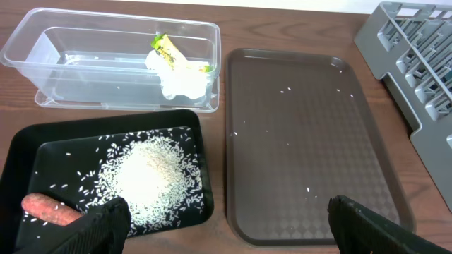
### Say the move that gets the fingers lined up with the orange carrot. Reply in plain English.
For the TCP to aim directly at the orange carrot, the required in-plane correction is 247 mm left and 160 mm down.

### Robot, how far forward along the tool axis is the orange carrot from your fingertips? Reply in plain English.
The along-axis distance from the fingertips to the orange carrot works out to 155 mm.

